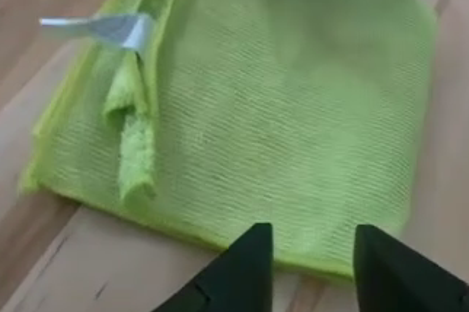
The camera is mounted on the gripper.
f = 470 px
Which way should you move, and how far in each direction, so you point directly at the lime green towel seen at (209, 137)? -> left: 3.9 cm, then up: 0.0 cm
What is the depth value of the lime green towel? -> 19.4 cm
